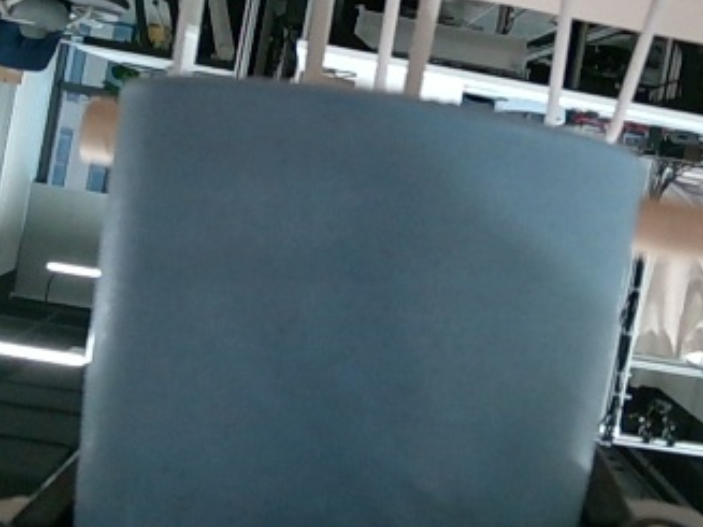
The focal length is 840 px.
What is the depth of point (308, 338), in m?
0.10
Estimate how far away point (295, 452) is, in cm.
10.1
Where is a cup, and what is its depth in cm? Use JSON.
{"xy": [349, 360], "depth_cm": 10.0}
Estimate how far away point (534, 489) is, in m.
0.11
